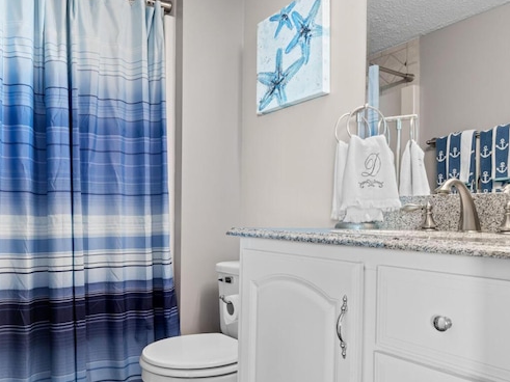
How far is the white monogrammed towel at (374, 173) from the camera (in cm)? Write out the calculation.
Edge pixels: (371, 136), (371, 222)
Real size ≈ 30.4 cm
Size in pixels = 222 - 136 = 86 px
Focal length ≈ 470 px
Distance from the camera = focal length · real size / size in pixels = 470 · 30.4 / 86 = 166.1 cm
